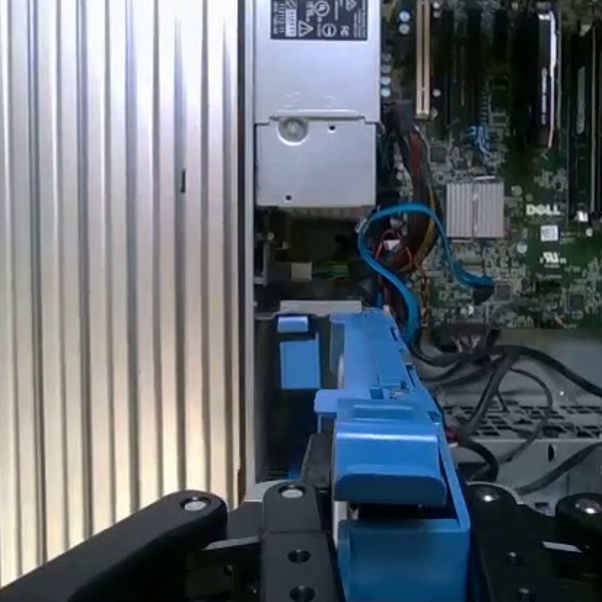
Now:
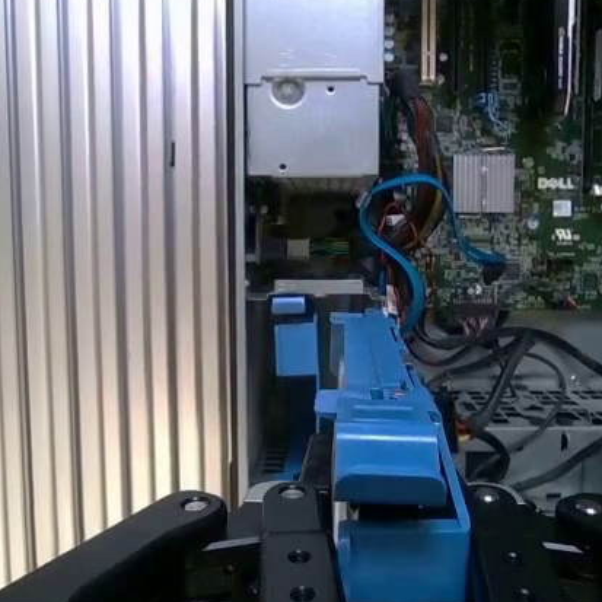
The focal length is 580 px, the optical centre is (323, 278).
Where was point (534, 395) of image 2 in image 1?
[524, 410]
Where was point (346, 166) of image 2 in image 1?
[346, 197]
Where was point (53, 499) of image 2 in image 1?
[65, 509]
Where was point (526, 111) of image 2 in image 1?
[514, 143]
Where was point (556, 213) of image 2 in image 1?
[543, 238]
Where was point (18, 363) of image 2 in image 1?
[34, 378]
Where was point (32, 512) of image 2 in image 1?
[45, 522]
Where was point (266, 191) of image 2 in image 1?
[272, 219]
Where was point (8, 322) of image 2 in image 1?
[25, 340]
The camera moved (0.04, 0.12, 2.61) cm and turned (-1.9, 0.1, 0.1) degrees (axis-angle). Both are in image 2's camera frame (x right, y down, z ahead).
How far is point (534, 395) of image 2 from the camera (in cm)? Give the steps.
Match in image 1: (524, 410)
Lens distortion: small
With the camera's turn undone = (524, 410) rotated by (1.9, -0.1, -0.1) degrees = (522, 389)
Parallax in x = 522 - 534 = -12 px
Pixels from centre = 522 - 323 = 199 px
Depth = (focal length * move right - pixels from centre * move ahead) / parallax = (580 * 0.04 - 199 * 2.61) / (-12) = (23.2 - 519.39) / (-12) = -496.19 / (-12) = 41.3 cm
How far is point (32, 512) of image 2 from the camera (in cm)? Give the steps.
Match in image 1: (45, 522)
Lens distortion: small
With the camera's turn undone = (45, 522) rotated by (1.9, -0.1, -0.1) degrees = (48, 500)
Parallax in x = 48 - 32 = 16 px
Pixels from centre = 48 - 323 = -275 px
Depth = (focal length * move right - pixels from centre * move ahead) / parallax = (580 * 0.04 - (-275) * 2.61) / 16 = (23.2 - (-717.75)) / 16 = 740.95 / 16 = 46.3 cm
